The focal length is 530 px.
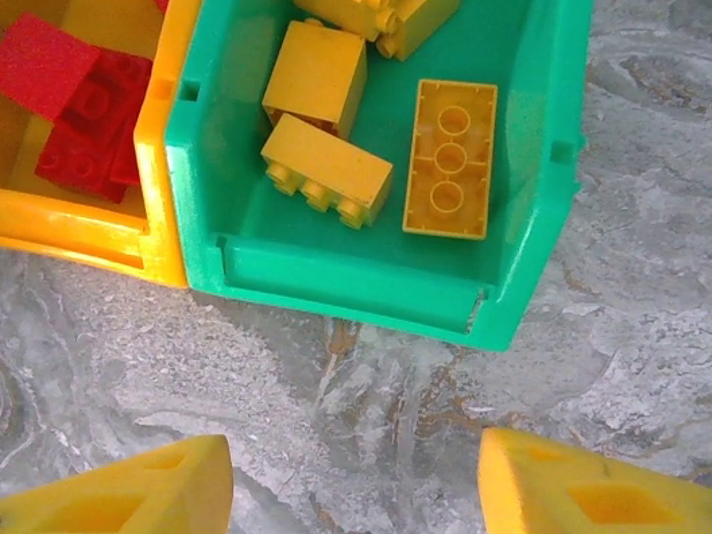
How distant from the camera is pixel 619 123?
0.751ft

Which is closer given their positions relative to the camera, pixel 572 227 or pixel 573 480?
pixel 573 480

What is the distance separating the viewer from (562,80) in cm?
15.4

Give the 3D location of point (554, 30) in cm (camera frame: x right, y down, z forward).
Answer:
(6.1, -7.2, 15.9)

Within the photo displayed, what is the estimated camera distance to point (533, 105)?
17.0 centimetres

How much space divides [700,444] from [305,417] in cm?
15.6

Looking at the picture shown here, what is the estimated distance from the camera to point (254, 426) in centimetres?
22.1

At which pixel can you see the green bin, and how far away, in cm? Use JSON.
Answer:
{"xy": [550, 136], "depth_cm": 15.1}

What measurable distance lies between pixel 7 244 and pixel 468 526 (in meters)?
0.214

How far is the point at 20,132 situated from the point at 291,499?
0.207m

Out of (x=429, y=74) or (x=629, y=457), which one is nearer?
(x=629, y=457)

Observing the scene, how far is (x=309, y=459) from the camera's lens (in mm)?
217

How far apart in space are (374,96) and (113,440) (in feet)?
0.620

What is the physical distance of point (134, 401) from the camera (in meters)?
0.226

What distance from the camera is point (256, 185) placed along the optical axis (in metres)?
0.222

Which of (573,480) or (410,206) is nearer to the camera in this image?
(573,480)

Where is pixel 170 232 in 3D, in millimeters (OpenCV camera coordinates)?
(-65, -12, 184)

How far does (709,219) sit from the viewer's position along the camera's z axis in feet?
0.719
